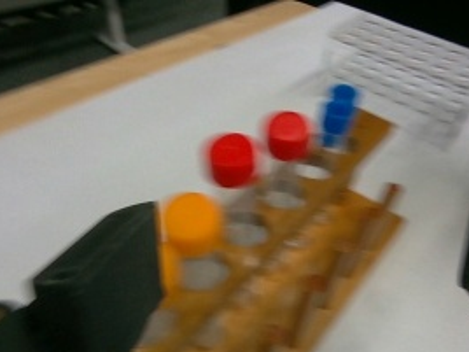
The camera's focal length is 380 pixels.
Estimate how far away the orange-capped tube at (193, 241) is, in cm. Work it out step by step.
True span: about 1.7 cm
Opposite edges: (170, 243), (220, 239)
Apparent span = sqrt((220 - 170)^2 + (243 - 239)^2) = 50 px
Distance = focal length * true span / apparent span = 380 * 1.7 / 50 = 12.9 cm
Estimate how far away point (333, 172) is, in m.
0.211
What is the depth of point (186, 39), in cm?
55.0
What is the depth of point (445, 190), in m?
0.341
